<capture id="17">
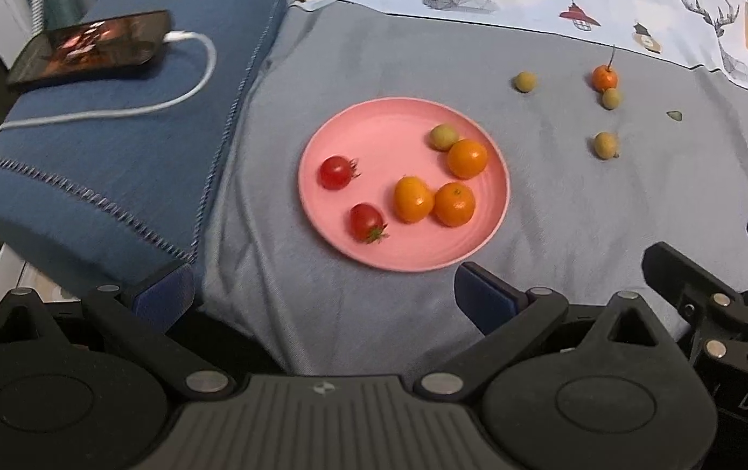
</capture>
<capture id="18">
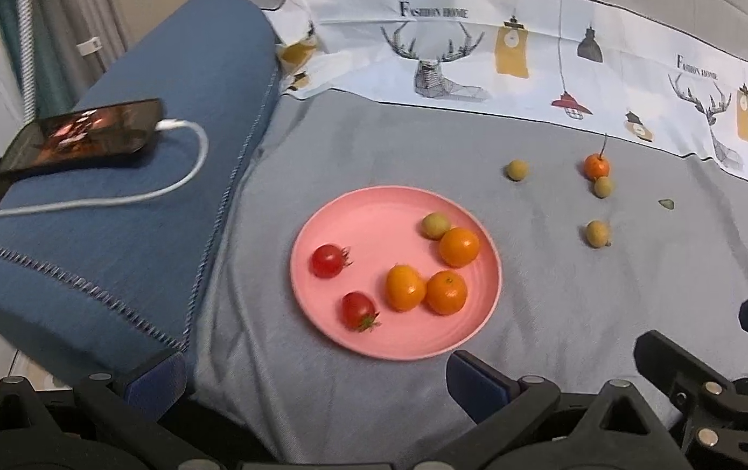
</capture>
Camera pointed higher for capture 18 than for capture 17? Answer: yes
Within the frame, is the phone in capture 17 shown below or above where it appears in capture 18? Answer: above
